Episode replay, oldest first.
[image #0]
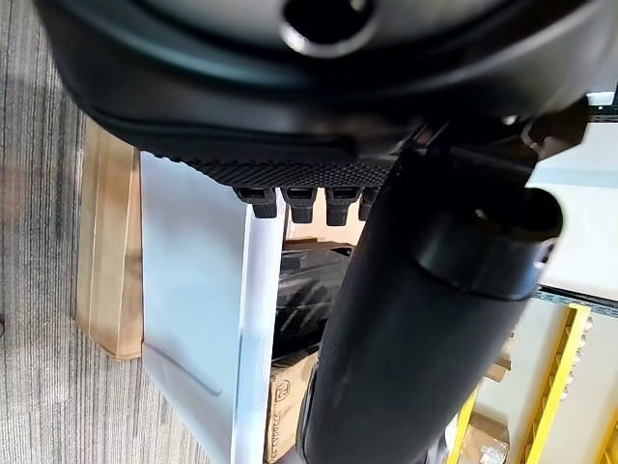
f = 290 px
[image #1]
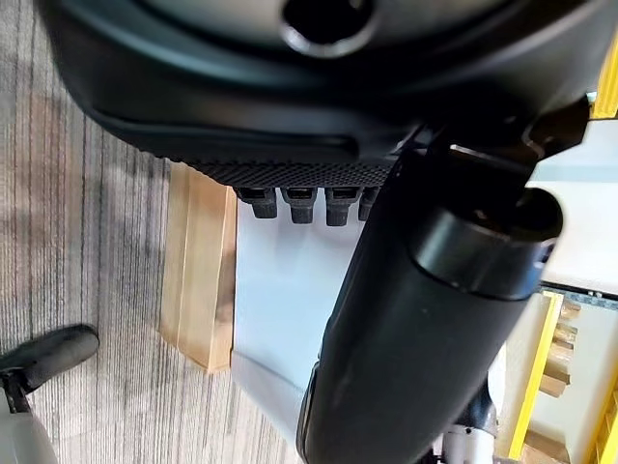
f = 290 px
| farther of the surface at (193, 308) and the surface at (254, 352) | The surface at (193, 308) |
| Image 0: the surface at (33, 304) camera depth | 19.5 inches |
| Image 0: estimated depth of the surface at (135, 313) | 17.9 inches |
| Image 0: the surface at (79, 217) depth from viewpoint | 20.4 inches |
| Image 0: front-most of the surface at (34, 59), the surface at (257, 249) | The surface at (257, 249) |
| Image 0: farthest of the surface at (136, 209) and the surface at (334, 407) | The surface at (136, 209) |
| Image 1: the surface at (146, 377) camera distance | 22.5 inches |
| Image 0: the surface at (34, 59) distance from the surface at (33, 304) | 15.5 inches |
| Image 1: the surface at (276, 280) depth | 15.0 inches |
